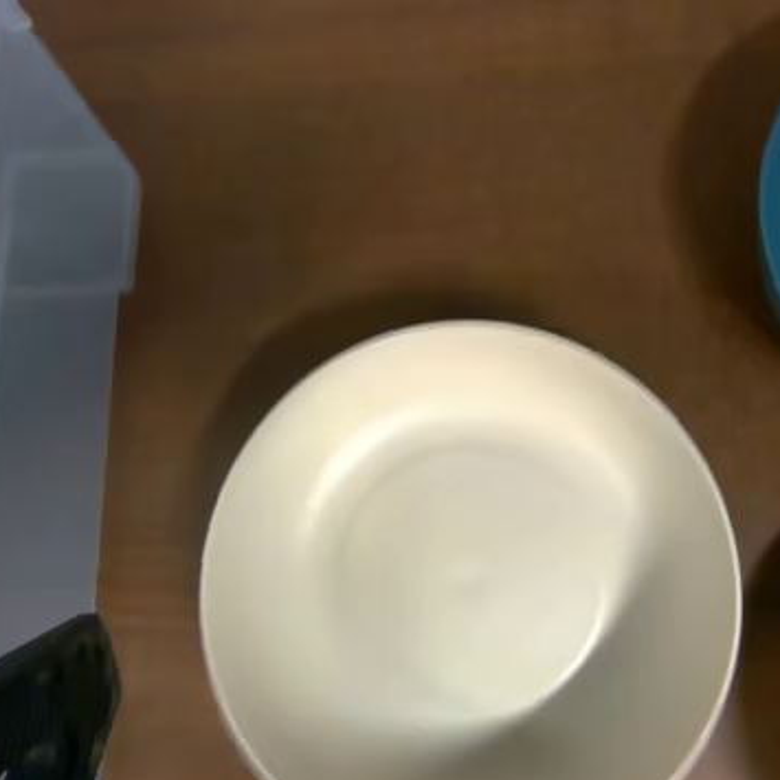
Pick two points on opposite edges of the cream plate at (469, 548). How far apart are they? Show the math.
Physical size ≈ 20.1 cm
Opposite edges: (203, 555), (737, 555)
Size in the image = 737 - 203 = 534 px
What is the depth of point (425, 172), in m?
0.356
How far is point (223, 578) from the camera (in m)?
0.276
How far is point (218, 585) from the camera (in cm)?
27.4
